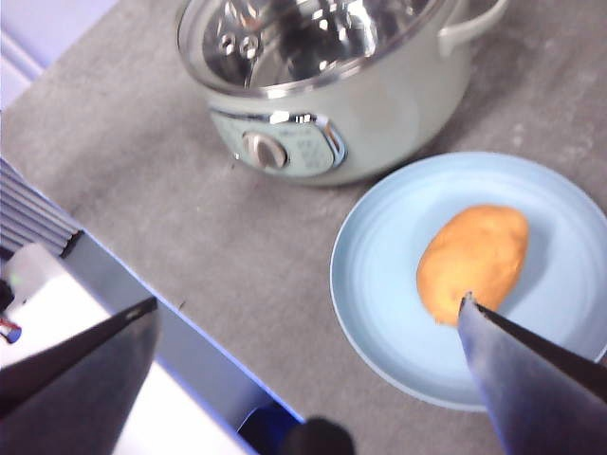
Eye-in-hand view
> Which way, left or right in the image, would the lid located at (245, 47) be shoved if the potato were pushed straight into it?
Left.
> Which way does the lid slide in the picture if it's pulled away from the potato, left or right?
Left.
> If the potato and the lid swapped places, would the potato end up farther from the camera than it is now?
Yes.
